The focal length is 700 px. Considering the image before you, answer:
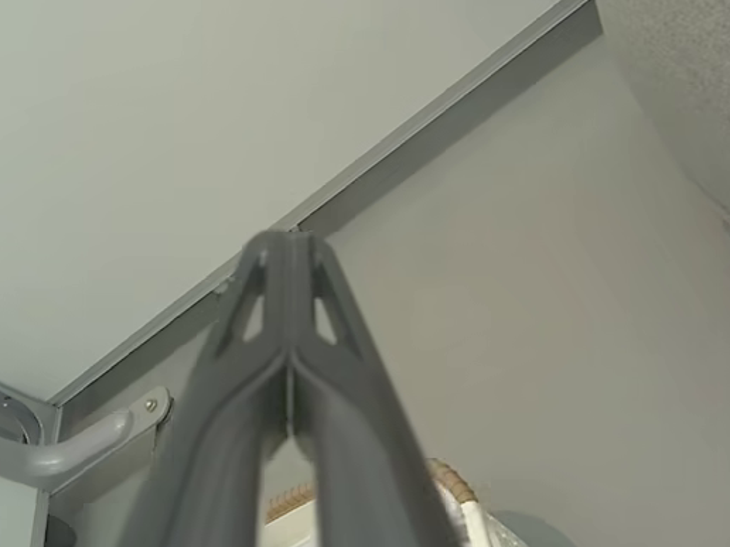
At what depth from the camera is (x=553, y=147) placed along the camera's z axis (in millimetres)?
706

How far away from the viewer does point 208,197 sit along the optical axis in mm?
748

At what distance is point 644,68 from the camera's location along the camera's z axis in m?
0.371

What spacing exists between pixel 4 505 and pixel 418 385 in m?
0.491

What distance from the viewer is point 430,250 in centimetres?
74.1

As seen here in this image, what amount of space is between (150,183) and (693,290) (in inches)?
20.00

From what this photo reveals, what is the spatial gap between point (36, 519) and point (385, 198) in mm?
554

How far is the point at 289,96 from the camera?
2.248 ft

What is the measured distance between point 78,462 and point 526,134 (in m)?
0.621

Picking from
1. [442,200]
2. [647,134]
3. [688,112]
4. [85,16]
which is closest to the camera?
[688,112]

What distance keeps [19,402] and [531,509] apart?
673 millimetres

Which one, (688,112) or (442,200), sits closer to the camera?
(688,112)

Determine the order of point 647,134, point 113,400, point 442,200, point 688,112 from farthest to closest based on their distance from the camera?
point 113,400, point 442,200, point 647,134, point 688,112

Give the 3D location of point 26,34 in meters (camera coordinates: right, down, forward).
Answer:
(-0.304, -0.214, 0.572)

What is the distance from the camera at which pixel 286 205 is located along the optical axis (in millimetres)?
783

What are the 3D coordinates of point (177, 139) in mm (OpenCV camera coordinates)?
(-191, -137, 687)

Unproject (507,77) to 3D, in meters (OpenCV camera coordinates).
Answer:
(0.160, -0.223, 0.795)

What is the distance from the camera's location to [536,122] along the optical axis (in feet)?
2.419

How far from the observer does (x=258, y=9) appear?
2.011 feet

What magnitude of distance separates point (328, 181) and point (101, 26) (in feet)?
0.975

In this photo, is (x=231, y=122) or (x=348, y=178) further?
(x=348, y=178)

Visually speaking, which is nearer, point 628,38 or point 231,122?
point 628,38

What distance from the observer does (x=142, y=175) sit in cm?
70.6
